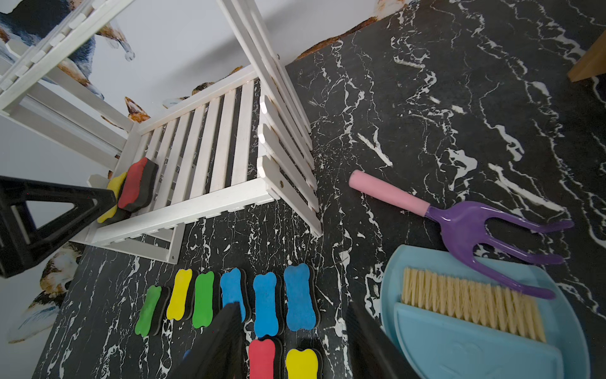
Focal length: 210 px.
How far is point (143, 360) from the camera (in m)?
0.350
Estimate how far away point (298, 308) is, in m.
0.265
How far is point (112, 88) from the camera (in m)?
0.608
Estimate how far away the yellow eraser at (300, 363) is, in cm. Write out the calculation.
True size ~ 3.8 cm
Endpoints: (286, 363), (318, 363)
Apparent size = 318 - 286 = 32 px
Depth = focal length * true size / apparent size = 210 * 3.8 / 32 = 24.9 cm
